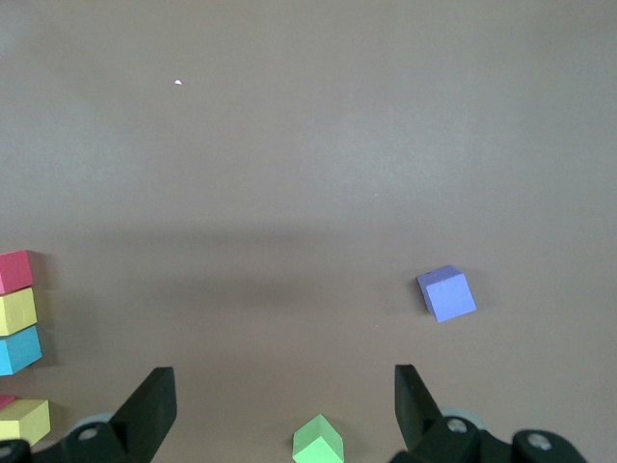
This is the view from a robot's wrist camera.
How far am I from the purple cube, measured at the fingertips? Reply in plain English.
Around 42.8 cm to the purple cube.
